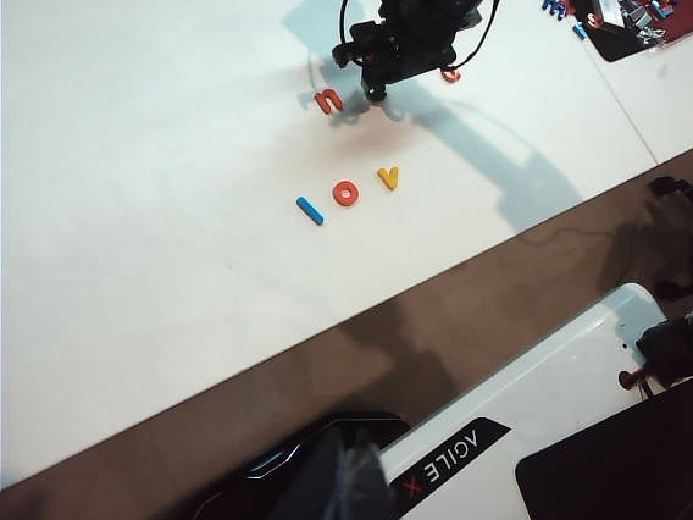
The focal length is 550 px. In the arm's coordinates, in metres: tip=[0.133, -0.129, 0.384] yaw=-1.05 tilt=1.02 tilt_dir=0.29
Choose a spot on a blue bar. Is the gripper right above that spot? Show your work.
Blue bar: pixel (312, 214)
Going straight down, the gripper lands at: (207, 494)
Gap right in the image ≈ 0.052 m
Gap up in the image ≈ 0.235 m
Image right, in the arm's axes = (cos(yaw), sin(yaw)) = (cos(-1.05), sin(-1.05)) = (0.498, -0.867)
Image up, in the arm's axes = (-sin(yaw), cos(yaw)) = (0.867, 0.498)
Move = gap right × image right + gap up × image up = 0.052 × (0.498, -0.867) + 0.235 × (0.867, 0.498) = (0.230, 0.072) m
Goal = tip + move = (0.133, -0.129) + (0.230, 0.072) = (0.363, -0.057) m
Length of the move = √(0.230² + 0.072²) = 0.241 m
Lined up (within 0.02 m)? 0.241 ≥ 0.02, so no
